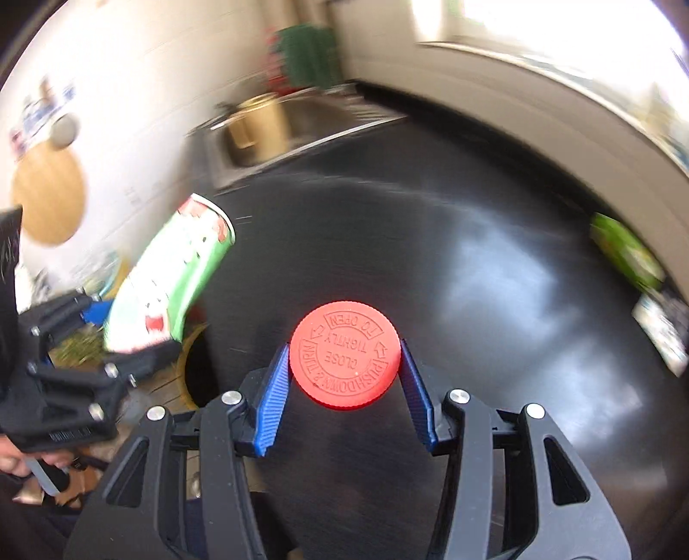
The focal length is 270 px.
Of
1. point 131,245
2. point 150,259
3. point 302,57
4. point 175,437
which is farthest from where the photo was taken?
point 131,245

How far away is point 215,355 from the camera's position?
0.235 metres

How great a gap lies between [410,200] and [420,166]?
0.280ft

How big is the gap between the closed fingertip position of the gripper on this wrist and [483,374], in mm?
132

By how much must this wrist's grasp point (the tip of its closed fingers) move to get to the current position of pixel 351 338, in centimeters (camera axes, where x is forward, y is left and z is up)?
(-1.7, -0.1, 1.2)

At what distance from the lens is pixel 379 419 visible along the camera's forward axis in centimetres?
18.5

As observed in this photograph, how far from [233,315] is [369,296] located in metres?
0.142

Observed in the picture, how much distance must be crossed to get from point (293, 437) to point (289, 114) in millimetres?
786

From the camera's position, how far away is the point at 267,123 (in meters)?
0.590

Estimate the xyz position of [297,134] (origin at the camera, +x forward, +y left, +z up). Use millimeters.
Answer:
(598, 128, 382)

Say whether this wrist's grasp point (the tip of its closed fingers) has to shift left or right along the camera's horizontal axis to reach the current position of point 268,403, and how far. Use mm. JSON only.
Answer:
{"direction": "left", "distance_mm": 27}

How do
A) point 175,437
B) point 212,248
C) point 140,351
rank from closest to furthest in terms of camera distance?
point 175,437
point 140,351
point 212,248

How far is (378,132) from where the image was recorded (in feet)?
1.434

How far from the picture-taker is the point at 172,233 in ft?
0.518

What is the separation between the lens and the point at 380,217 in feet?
0.995

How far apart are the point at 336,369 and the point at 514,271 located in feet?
0.743

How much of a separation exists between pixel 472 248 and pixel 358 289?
0.132 m

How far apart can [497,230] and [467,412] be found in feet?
0.871

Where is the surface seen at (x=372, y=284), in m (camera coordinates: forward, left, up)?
(0.254, -0.025, -0.002)

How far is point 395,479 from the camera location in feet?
0.510

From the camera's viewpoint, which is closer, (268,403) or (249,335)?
(268,403)

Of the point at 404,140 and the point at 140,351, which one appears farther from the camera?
the point at 404,140

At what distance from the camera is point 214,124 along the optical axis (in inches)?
27.54

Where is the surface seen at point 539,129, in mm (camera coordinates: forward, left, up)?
(270, -292, 232)

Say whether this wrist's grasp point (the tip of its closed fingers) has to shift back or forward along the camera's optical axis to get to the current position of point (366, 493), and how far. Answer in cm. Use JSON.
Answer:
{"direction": "forward", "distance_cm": 2.2}

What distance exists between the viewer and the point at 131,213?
33.02 inches

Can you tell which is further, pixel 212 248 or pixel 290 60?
pixel 290 60
